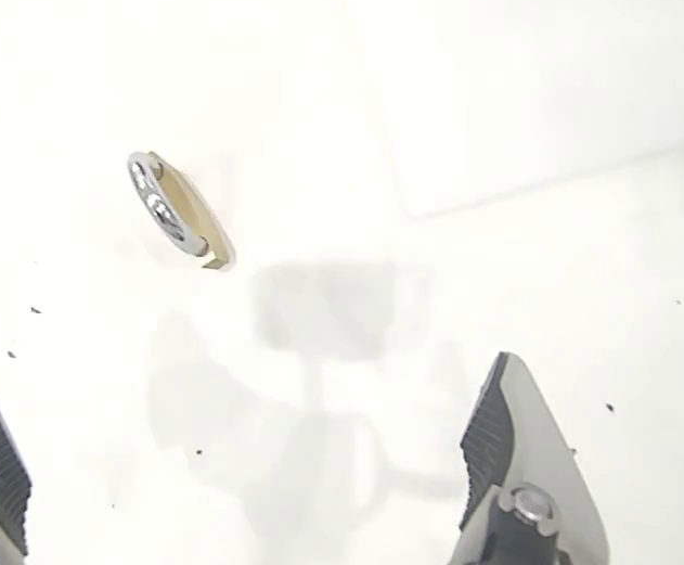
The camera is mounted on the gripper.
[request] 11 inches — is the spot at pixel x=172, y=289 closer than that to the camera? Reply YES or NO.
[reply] YES
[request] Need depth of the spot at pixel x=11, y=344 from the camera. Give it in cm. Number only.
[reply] 20.9
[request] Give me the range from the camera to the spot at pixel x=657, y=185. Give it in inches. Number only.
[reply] 8.7
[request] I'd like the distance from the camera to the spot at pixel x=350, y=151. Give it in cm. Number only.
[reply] 21.5
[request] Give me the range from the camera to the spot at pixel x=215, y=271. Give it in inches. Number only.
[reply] 8.4
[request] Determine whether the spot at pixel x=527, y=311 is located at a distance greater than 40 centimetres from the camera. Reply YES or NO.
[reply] NO
